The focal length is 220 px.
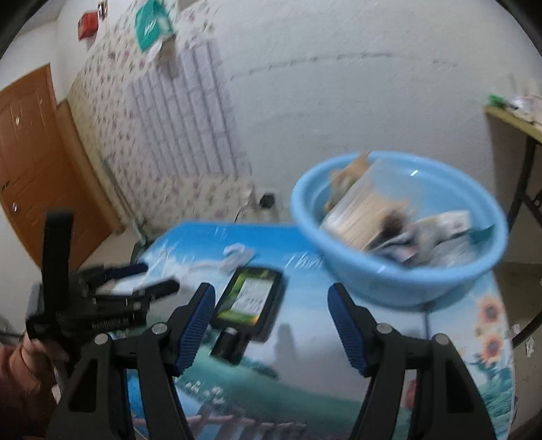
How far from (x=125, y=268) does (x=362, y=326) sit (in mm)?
263

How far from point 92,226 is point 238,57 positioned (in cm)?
195.6

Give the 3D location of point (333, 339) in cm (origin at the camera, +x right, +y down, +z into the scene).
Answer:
(5.9, 11.3, 17.4)

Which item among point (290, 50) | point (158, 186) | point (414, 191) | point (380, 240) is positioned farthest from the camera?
point (158, 186)

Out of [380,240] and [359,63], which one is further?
[359,63]

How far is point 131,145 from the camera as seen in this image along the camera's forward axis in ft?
3.363

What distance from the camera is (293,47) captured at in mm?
497

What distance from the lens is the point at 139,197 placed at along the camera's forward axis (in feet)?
4.302

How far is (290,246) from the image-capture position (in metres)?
0.302

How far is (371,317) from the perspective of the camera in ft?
0.257

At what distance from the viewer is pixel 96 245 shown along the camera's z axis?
5.146 feet

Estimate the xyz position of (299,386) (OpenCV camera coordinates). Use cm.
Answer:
(2.4, 14.2, 14.1)

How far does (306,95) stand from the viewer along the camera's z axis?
0.590 m

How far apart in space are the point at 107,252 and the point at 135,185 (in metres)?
0.758

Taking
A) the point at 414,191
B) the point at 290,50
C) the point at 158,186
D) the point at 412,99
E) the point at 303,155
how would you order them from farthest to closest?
the point at 158,186, the point at 303,155, the point at 290,50, the point at 412,99, the point at 414,191

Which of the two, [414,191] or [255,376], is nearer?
[255,376]

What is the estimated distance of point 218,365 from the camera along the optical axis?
0.558 ft

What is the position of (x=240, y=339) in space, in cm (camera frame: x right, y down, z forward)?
(-2.8, 11.2, 17.8)

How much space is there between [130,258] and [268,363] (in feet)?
5.055

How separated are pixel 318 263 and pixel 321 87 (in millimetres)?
557

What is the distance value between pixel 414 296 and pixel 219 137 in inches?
33.02

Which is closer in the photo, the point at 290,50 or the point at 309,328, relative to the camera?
the point at 309,328

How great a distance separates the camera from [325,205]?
0.264m
